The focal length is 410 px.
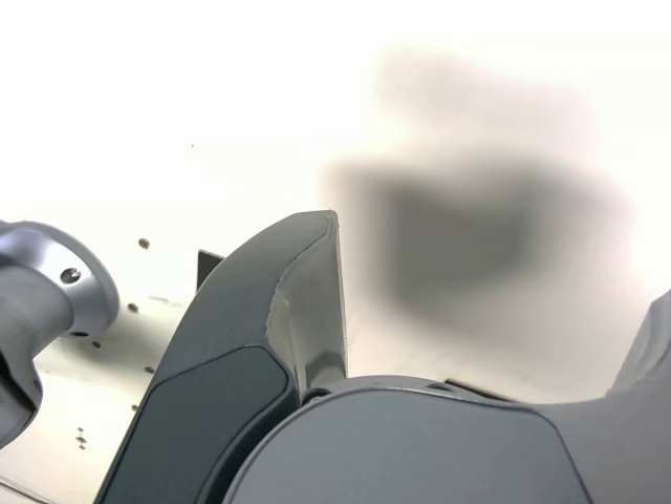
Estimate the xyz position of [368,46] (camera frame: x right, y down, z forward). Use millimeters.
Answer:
(17, -98, 193)

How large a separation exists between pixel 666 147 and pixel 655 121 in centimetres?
1.4

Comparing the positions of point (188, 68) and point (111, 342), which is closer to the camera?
point (188, 68)

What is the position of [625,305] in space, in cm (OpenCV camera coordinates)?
(16.9, 3.0, 23.4)

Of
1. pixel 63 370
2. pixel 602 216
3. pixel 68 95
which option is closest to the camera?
pixel 602 216

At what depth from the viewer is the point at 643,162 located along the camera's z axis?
194mm

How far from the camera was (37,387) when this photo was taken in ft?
0.920

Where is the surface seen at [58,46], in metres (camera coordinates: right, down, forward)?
(-0.152, -0.114, 0.225)

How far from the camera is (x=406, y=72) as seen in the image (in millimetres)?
196

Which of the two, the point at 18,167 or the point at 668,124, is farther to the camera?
the point at 18,167

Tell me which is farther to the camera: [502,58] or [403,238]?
[403,238]

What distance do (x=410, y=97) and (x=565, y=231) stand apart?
0.111 metres

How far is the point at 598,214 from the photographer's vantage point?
21.1cm

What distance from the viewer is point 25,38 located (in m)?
0.226

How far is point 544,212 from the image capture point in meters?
0.217

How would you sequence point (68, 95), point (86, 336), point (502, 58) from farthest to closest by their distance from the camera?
point (86, 336), point (68, 95), point (502, 58)

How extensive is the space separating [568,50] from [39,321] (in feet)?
1.148

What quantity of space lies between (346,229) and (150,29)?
14.9cm

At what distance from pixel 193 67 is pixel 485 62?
147 mm

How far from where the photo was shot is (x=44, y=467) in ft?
1.676

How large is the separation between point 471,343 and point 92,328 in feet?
0.943

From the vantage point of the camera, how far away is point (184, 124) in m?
0.233

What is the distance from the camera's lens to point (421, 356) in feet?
0.938
